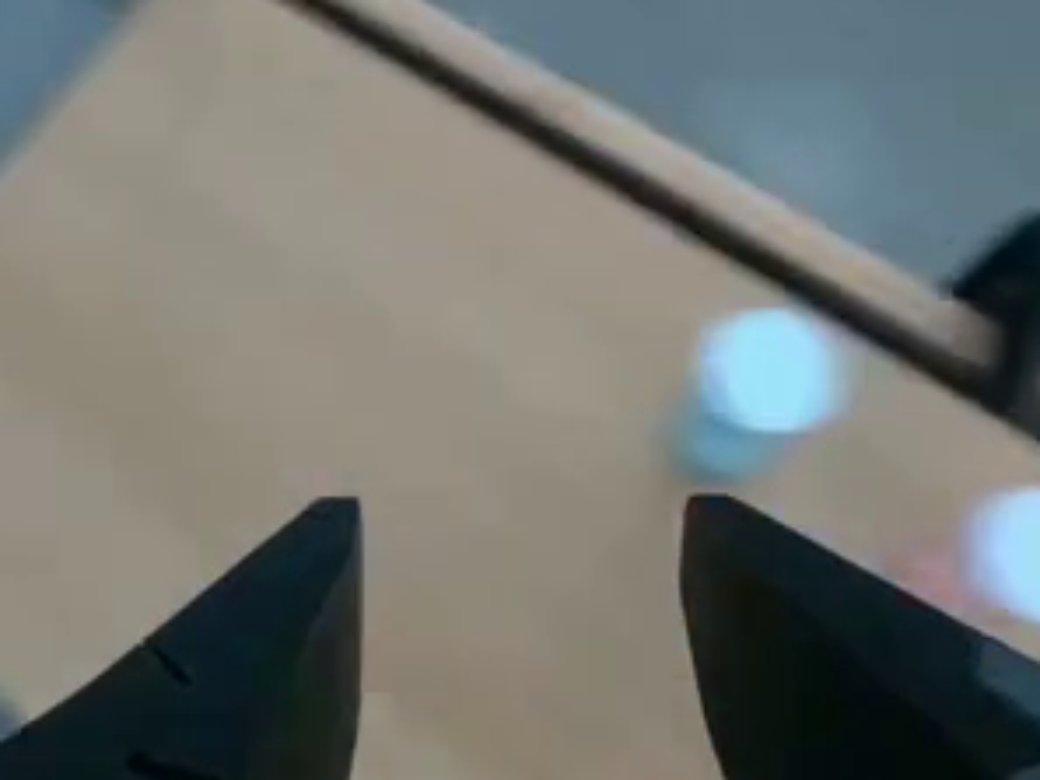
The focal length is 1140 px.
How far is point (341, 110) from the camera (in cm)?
31.9
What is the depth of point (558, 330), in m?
0.297
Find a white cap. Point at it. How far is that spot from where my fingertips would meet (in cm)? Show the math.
Where the fingertips would meet: at (551, 556), depth ≈ 10.9 cm
White cap: at (772, 383), depth ≈ 22.6 cm
Ahead = object depth - fingertip depth = 22.6 - 10.9 = 11.7 cm
Right of the fingertips ≈ 5.5 cm
Down from the fingertips ≈ -1.4 cm
Straight-line distance = √(ahead² + right² + down²) = √(11.7² + 5.5² + (-1.4)²) = 13.0 cm
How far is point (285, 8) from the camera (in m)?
0.330
